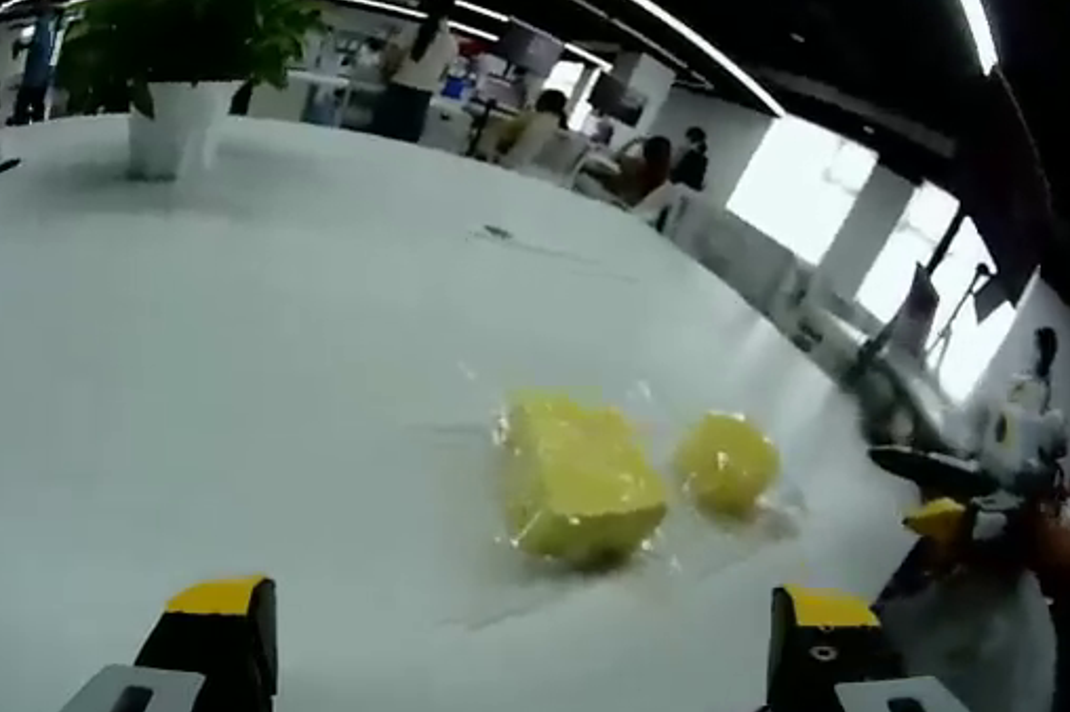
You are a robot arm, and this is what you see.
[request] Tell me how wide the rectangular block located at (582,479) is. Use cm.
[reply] That'd be about 8.3cm.
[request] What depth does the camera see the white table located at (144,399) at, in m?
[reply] 0.173m.
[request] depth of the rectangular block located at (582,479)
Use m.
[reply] Close to 0.208m.
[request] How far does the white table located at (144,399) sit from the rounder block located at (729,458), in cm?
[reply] Close to 36.3cm.
